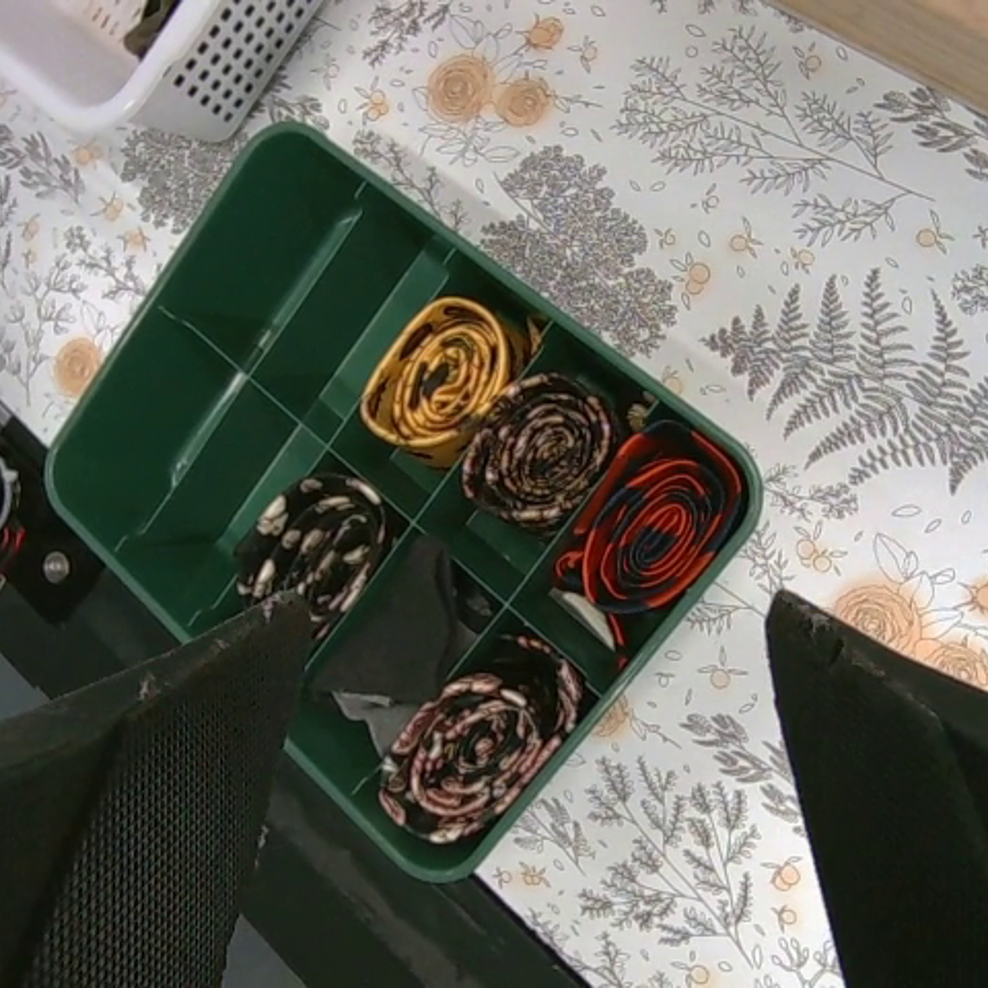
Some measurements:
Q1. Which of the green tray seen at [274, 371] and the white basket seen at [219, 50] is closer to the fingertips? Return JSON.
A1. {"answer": "green tray"}

